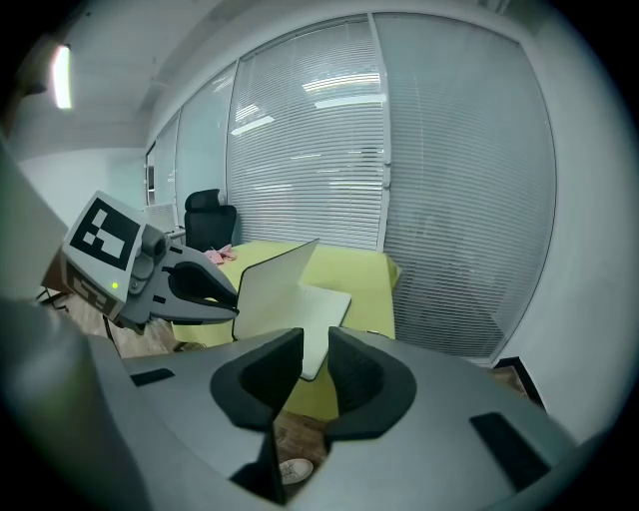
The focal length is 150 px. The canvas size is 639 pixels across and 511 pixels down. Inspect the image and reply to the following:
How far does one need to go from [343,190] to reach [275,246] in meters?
0.456

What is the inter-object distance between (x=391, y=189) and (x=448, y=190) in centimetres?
26.4

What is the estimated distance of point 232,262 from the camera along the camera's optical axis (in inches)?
21.18

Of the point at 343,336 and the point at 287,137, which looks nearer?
the point at 343,336

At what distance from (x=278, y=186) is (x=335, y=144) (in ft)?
1.274

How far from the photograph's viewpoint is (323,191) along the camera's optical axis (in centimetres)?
72.4

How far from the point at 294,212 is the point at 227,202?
58.8 centimetres

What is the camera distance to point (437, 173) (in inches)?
20.42

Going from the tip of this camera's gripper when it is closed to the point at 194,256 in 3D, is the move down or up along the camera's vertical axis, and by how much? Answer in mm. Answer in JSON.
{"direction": "up", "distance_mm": 48}

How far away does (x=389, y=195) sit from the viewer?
628mm

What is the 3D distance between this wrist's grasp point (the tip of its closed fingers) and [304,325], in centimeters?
14.8

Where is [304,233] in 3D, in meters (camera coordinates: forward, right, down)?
(0.827, -0.086, -0.112)

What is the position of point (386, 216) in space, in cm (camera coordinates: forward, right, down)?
(64.6, 30.8, -17.0)

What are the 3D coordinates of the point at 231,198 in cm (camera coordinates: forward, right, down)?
(96.4, -63.9, -39.9)

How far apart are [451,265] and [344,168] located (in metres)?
0.702

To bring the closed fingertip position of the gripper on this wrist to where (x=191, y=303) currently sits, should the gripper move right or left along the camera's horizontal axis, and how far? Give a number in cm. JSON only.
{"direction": "left", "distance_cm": 12.6}

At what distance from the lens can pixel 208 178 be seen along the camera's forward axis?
1011 millimetres

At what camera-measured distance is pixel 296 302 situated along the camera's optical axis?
0.298 metres

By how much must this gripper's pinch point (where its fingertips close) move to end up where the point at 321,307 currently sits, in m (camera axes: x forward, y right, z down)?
(0.177, 0.012, 0.054)

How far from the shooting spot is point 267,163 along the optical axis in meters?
0.794

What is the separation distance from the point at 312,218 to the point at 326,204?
110 mm

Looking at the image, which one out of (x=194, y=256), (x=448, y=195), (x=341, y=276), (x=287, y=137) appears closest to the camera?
(x=194, y=256)

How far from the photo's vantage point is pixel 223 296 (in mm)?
176

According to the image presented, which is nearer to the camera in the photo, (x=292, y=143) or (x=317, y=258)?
(x=317, y=258)

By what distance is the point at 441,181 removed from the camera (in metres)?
0.521

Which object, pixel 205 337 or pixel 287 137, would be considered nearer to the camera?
pixel 205 337

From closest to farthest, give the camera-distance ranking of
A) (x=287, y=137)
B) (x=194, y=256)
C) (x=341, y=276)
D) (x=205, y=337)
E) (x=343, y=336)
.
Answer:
(x=343, y=336) < (x=194, y=256) < (x=205, y=337) < (x=341, y=276) < (x=287, y=137)
